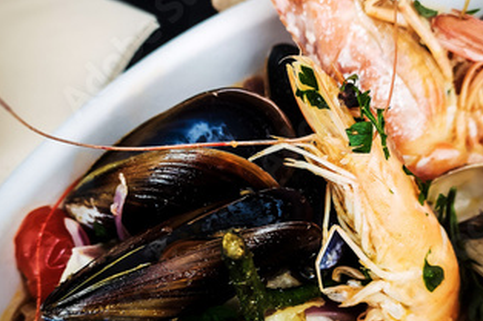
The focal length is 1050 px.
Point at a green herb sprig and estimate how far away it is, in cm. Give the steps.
Position in the image: (365, 122)
Endpoints: (354, 74), (385, 157)
Apparent size = √((385 - 354)² + (157 - 74)²) = 89 px
Actual size ≈ 1.9 cm
Distance from the camera = focal length · actual size / apparent size = 1050 · 1.9 / 89 = 22.4 cm
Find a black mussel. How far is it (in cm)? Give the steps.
Position in the image: (168, 274)
Endpoints: (42, 311), (319, 234)
Apparent size = √((319 - 42)² + (311 - 234)²) = 288 px
Actual size ≈ 6.5 cm
Distance from the camera = focal length · actual size / apparent size = 1050 · 6.5 / 288 = 23.7 cm
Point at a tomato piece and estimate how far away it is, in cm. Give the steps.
Position in the image: (43, 249)
Endpoints: (42, 297), (46, 208)
Apparent size = √((46 - 42)² + (297 - 208)²) = 89 px
Actual size ≈ 2.2 cm
Distance from the camera = focal length · actual size / apparent size = 1050 · 2.2 / 89 = 26.0 cm
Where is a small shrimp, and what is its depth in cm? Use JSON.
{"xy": [386, 264], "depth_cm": 24.1}
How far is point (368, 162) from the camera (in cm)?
23.1
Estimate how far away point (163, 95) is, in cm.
27.8
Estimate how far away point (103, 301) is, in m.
0.233
